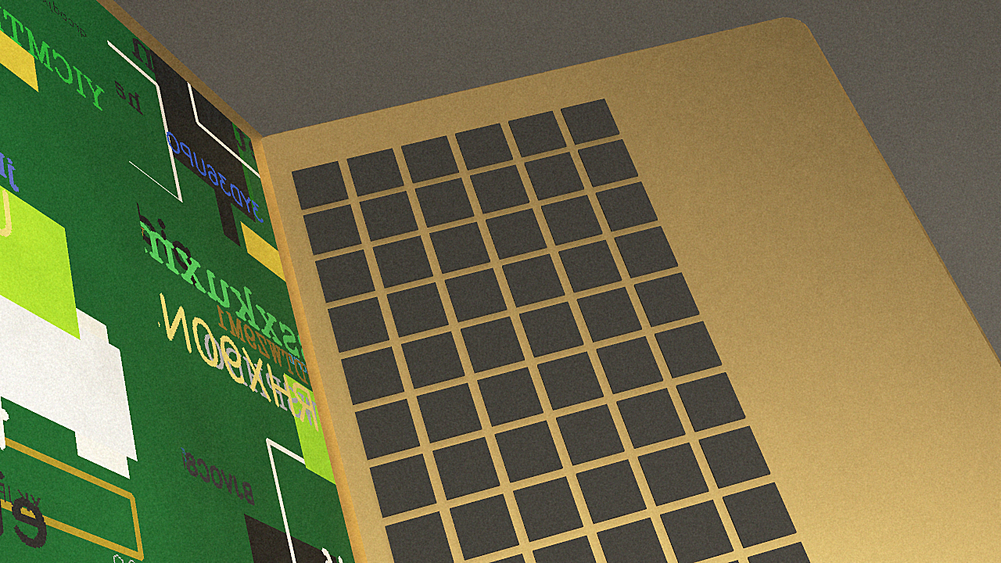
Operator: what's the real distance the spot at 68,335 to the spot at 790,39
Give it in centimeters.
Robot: 29.6 cm
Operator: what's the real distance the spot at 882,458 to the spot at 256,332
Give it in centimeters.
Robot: 18.5 cm
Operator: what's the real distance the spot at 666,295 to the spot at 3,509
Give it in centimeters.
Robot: 23.5 cm
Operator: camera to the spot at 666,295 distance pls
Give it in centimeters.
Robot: 42.4 cm
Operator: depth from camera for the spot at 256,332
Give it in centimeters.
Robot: 37.9 cm
